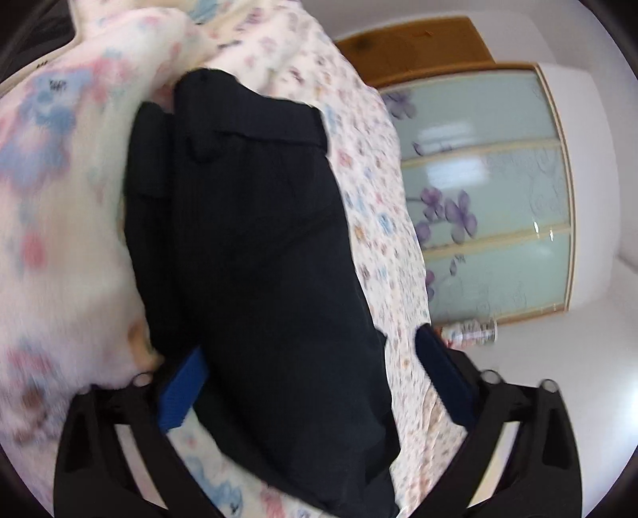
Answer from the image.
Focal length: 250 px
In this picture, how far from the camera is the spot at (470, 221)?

Roughly 183.9 cm from the viewpoint.

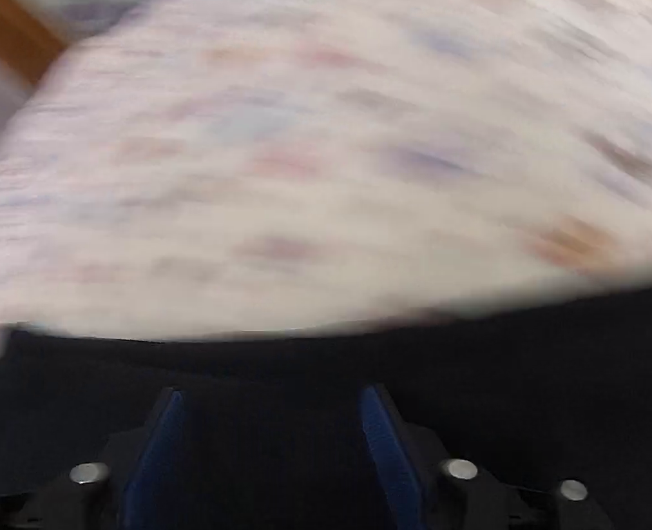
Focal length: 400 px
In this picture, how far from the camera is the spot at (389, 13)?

Roughly 23.6 cm from the viewpoint.

